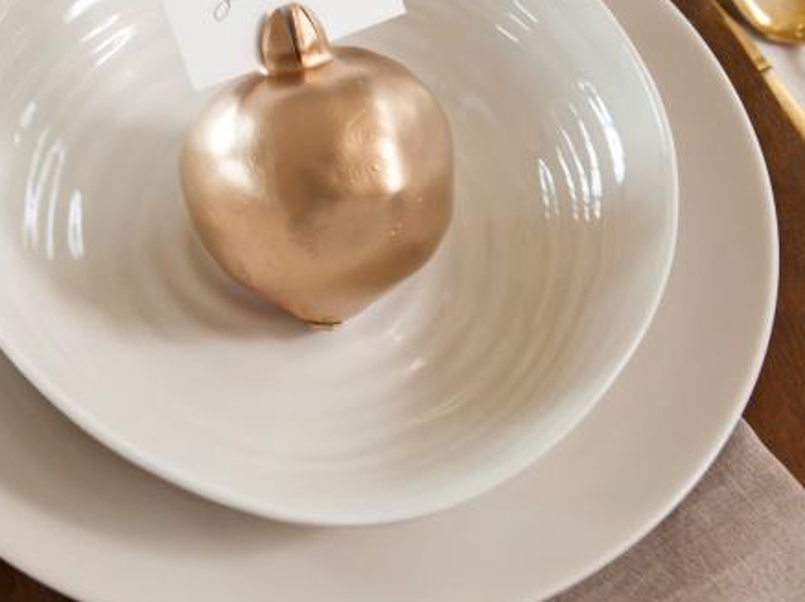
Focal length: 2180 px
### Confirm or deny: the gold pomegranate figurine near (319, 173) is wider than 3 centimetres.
yes

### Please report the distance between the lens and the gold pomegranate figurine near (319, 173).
approximately 58.7 centimetres

